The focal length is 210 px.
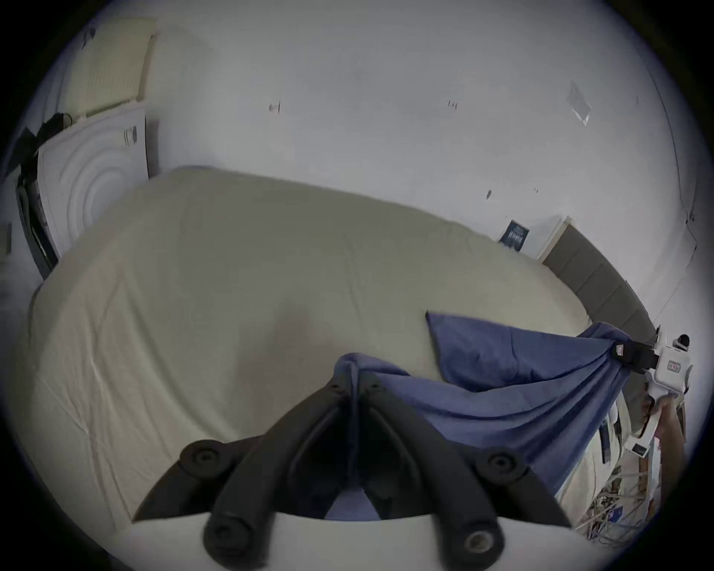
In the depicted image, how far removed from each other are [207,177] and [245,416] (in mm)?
789

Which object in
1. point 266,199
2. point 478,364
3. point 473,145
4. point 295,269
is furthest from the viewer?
point 473,145

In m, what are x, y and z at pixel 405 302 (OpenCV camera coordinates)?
(0.089, 0.029, 0.380)

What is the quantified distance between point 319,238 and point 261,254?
0.138 metres

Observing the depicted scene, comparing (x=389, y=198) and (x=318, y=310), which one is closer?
(x=318, y=310)

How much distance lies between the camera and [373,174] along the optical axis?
76.5 centimetres

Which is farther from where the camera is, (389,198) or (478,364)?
(389,198)

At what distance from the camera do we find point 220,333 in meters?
0.238

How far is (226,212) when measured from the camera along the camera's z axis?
0.438 meters

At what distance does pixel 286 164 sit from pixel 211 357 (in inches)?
30.51

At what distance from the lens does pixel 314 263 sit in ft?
1.273

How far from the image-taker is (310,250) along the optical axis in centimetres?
41.2

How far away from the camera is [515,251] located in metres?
0.905

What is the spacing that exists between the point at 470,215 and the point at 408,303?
0.764 m

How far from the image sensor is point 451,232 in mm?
738

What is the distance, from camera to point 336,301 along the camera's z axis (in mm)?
337

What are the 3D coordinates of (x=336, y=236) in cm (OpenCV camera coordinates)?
(-4.9, -11.5, 47.6)

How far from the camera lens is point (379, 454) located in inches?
2.80

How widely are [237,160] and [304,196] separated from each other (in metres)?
0.413

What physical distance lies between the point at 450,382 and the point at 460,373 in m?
0.020

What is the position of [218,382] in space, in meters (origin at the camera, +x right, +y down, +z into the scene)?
(-0.163, 0.112, 0.196)

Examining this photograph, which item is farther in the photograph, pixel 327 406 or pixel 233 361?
pixel 233 361

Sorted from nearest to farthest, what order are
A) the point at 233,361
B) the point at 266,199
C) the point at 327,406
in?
the point at 327,406, the point at 233,361, the point at 266,199
